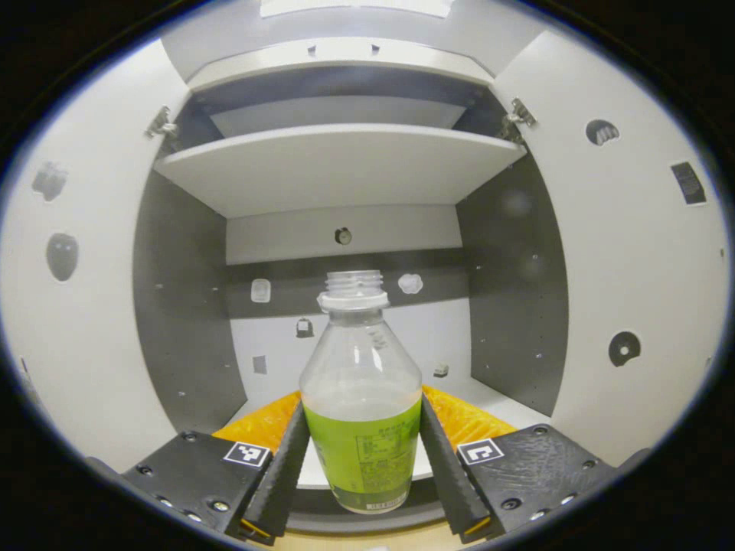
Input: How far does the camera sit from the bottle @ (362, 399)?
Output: 8.8cm
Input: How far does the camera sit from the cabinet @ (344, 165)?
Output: 29.5cm
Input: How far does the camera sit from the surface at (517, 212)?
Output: 28.9cm
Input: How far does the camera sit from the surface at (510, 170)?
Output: 28.6cm
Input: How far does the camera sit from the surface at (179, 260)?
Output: 25.2cm
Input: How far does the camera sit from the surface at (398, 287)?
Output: 43.9cm
